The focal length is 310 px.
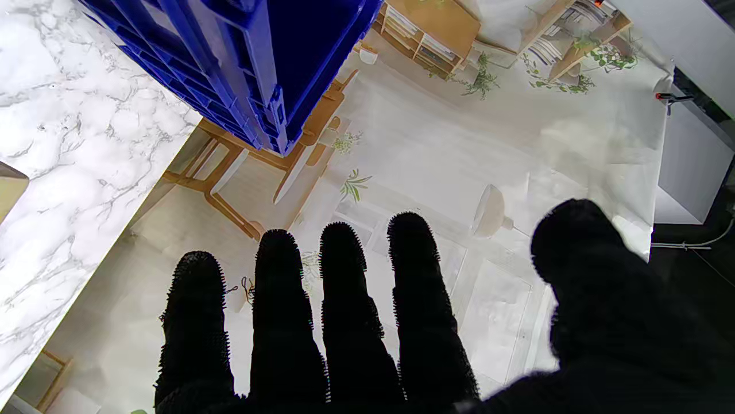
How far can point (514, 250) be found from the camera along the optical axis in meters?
0.70

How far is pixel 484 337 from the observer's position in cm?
63.1

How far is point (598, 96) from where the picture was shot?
3.113ft

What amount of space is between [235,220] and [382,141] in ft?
1.24

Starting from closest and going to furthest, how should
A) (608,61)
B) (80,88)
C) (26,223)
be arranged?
(80,88)
(26,223)
(608,61)

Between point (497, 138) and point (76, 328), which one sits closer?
point (76, 328)

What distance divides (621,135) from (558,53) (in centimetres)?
32.1

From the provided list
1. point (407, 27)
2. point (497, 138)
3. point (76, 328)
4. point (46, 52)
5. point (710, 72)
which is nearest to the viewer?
point (46, 52)

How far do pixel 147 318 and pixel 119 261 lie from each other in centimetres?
10.9

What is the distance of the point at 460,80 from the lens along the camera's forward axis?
2.938 feet

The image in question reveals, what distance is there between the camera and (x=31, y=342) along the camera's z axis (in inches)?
14.39

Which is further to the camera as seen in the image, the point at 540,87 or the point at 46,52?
the point at 540,87

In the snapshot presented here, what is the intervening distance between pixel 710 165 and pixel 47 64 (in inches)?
110.65

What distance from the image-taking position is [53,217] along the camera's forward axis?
0.950 feet

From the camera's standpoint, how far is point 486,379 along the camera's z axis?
610 millimetres

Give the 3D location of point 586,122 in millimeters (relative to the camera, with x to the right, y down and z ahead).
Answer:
(651, -253, 895)

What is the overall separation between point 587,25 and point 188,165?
1.32 m

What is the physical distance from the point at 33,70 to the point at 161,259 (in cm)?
44.9

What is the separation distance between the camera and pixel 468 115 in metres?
0.84

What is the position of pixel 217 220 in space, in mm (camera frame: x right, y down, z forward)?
(-296, 20, 650)

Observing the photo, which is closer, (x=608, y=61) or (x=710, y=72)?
(x=608, y=61)

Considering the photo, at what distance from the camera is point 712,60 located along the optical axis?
1504 mm

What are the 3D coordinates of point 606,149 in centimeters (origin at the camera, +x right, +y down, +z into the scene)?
(70.1, -17.6, 88.5)
